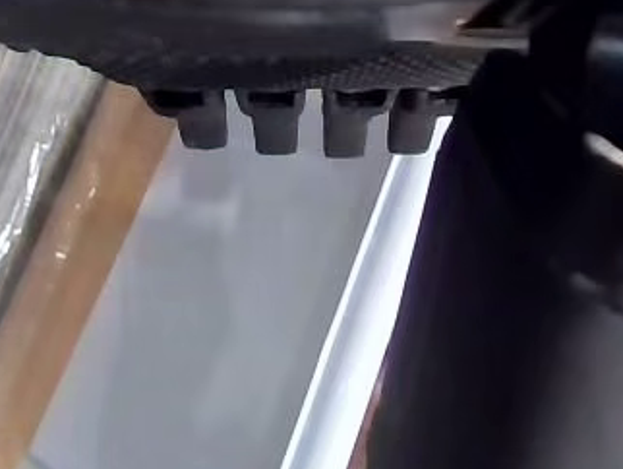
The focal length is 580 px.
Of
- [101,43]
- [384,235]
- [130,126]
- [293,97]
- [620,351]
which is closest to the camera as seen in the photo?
[620,351]

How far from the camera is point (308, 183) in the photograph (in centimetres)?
37.4

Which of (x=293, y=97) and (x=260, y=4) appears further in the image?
(x=293, y=97)

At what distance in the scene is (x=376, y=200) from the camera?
31.6 centimetres

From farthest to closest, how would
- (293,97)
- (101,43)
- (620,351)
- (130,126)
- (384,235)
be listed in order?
(130,126) → (384,235) → (293,97) → (101,43) → (620,351)

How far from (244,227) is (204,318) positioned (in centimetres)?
7.1

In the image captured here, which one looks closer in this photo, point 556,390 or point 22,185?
point 556,390

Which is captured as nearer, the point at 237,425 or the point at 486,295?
the point at 486,295

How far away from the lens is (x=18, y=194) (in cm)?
65.9

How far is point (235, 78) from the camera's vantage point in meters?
0.086

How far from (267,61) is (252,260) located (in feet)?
1.061

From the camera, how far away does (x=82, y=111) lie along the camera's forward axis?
0.691m

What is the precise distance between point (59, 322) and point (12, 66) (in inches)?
11.08

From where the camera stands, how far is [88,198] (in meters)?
0.623

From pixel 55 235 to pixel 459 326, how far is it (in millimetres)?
681

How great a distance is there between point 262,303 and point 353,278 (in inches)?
3.21

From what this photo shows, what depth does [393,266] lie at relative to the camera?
0.314 meters

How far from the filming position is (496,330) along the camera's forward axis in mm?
47

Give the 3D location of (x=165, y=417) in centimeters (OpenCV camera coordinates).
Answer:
(-10.2, 12.6, 41.5)

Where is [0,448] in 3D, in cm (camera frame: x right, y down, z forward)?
(-31.1, 21.3, 60.0)

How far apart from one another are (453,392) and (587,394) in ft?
0.038

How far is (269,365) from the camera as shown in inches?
13.69

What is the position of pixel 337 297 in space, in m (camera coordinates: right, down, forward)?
(0.014, 0.034, 0.316)
